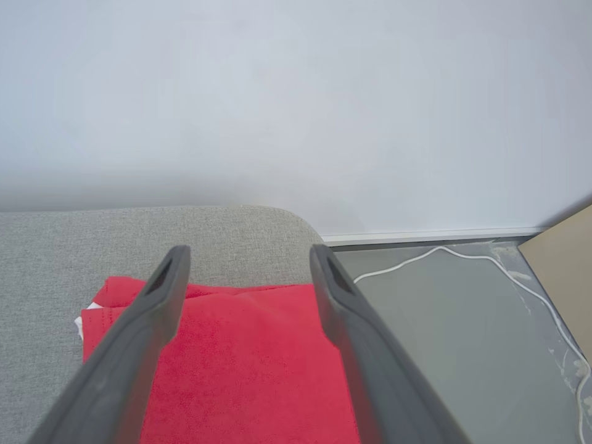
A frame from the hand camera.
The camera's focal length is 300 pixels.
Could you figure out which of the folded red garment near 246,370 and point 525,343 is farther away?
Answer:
Point 525,343.
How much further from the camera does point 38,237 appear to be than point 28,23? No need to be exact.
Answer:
6 cm.
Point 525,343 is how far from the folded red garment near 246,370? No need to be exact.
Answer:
85 cm.
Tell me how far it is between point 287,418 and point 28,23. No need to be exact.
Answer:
33 cm.
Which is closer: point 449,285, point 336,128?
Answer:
Point 336,128.
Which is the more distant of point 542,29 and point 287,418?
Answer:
Point 542,29.
